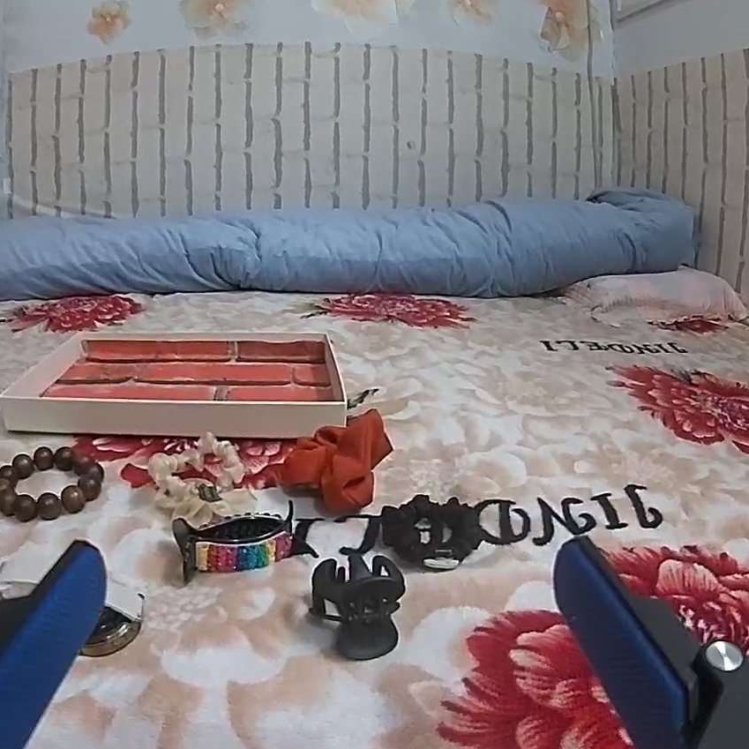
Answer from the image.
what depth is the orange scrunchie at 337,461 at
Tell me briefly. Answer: Approximately 36.0 centimeters.
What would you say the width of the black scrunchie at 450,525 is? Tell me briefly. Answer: roughly 6.5 centimeters
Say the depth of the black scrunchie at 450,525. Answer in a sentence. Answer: It's about 33.7 centimeters away.
